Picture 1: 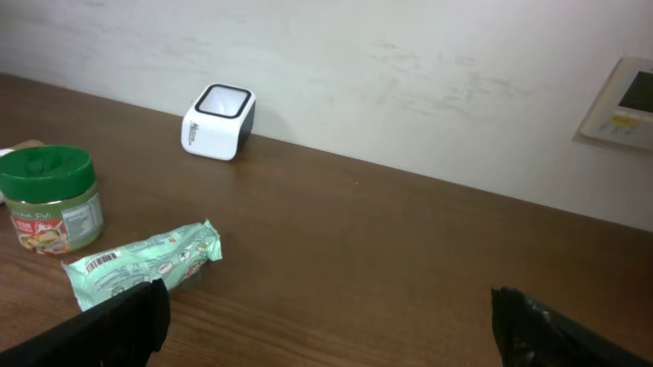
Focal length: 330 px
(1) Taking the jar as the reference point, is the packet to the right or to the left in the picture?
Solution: right
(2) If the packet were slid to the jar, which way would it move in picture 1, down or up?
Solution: up
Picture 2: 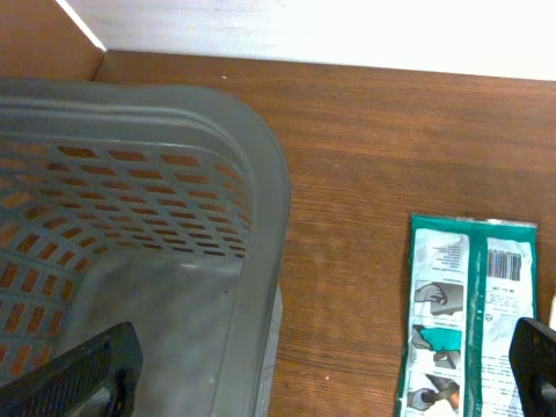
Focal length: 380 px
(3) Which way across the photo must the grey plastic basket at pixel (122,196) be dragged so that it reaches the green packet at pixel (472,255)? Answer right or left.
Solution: right
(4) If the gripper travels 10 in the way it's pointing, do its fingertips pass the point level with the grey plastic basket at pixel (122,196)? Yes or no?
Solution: yes
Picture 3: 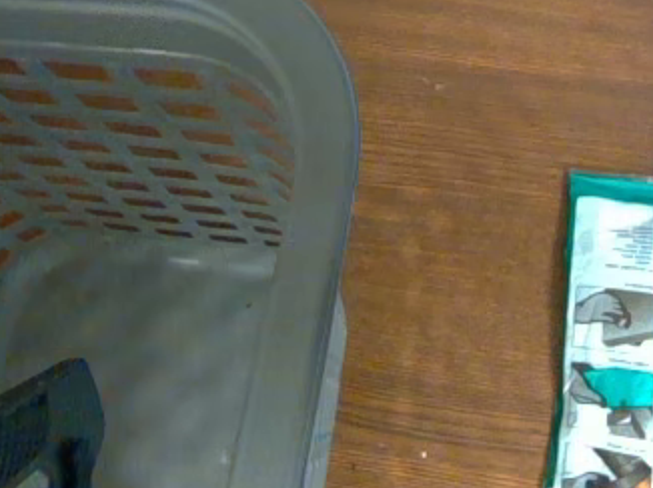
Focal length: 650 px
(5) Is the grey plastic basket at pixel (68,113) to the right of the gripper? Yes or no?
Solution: no
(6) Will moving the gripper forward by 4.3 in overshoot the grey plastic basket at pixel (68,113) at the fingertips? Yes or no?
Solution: no
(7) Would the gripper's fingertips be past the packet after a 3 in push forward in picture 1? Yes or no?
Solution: no
